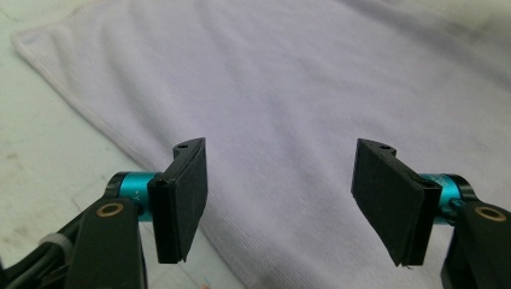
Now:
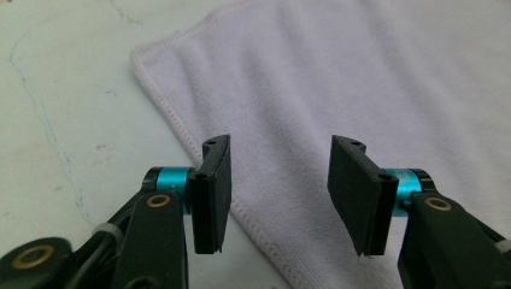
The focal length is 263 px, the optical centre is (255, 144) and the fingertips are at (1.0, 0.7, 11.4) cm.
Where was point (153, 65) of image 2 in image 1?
[29, 43]
